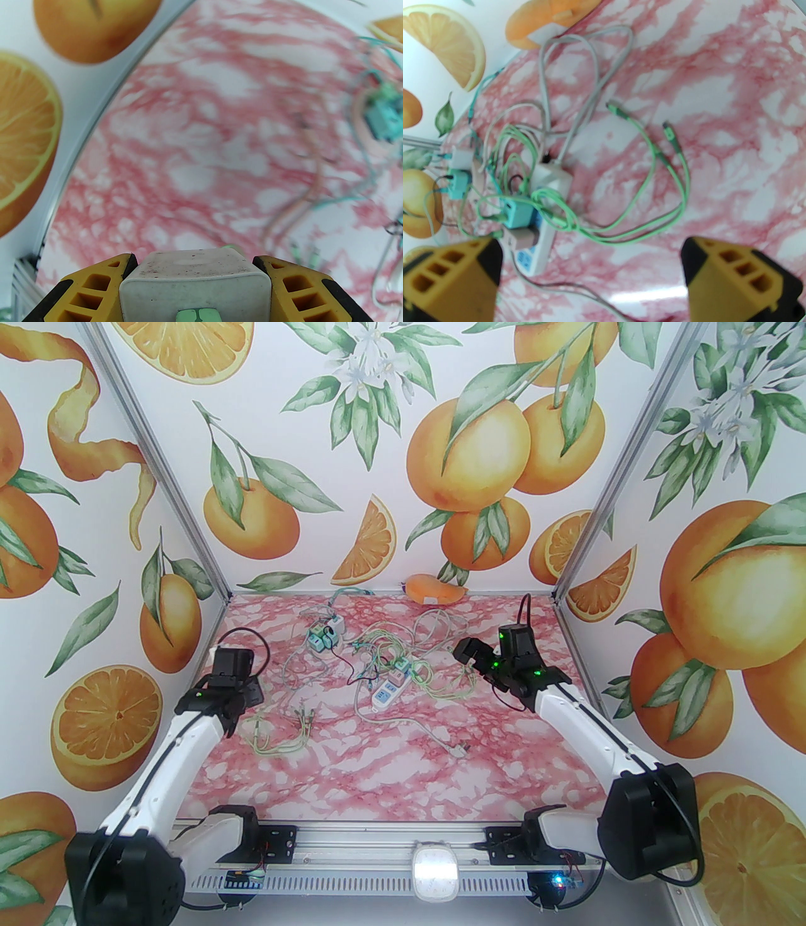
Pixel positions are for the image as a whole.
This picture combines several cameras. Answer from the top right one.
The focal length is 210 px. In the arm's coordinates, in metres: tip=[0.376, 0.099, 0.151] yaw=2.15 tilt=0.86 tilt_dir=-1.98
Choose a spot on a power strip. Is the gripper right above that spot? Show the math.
Power strip: pixel (540, 259)
Going straight down, the gripper lands at: (667, 219)
Gap right in the picture ≈ -0.181 m
Gap up in the picture ≈ -0.072 m
Picture right, in the arm's axes = (cos(yaw), sin(yaw)) = (cos(2.15), sin(2.15)) = (-0.547, 0.837)
Picture up, in the arm's axes = (-sin(yaw), cos(yaw)) = (-0.837, -0.547)
Move = gap right * picture right + gap up * picture up = -0.181 * (-0.547, 0.837) + (-0.072) * (-0.837, -0.547) = (0.159, -0.112) m
New position = tip + move = (0.376, 0.099) + (0.159, -0.112) = (0.535, -0.013) m
Distance to move = sqrt(0.159^2 + (-0.112)^2) = 0.194 m
Lined up (within 0.02 m)? 0.194 >= 0.02, so no
